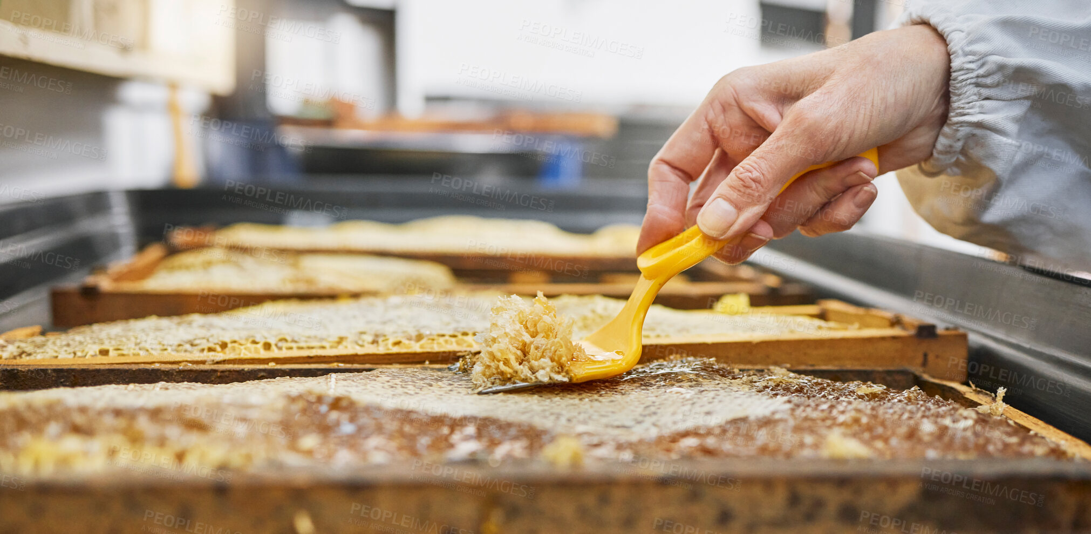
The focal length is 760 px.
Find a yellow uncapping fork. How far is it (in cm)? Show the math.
Position in the image: (629, 319)
Edges: (482, 391), (875, 149)
Size in pixels = sqrt((875 - 482)^2 + (391 - 149)^2) = 462 px
Physical size: about 18.9 cm
Depth = focal length * physical size / size in pixels = 760 * 18.9 / 462 = 31.1 cm
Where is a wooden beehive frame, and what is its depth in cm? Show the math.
Position in the image: (792, 346)
Edges: (13, 359), (962, 340)
Size in pixels = sqrt((962 - 13)^2 + (359 - 340)^2) = 949 px
Physical size: about 41.9 cm
Depth = focal length * physical size / size in pixels = 760 * 41.9 / 949 = 33.6 cm
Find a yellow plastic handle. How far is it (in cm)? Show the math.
Position in the image: (702, 243)
Edges: (640, 271), (876, 149)
Size in pixels = sqrt((876 - 640)^2 + (271 - 149)^2) = 266 px
Physical size: about 10.9 cm
Depth = focal length * physical size / size in pixels = 760 * 10.9 / 266 = 31.1 cm
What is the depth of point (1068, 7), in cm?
30.4
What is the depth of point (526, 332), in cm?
28.8
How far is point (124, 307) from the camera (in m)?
0.41
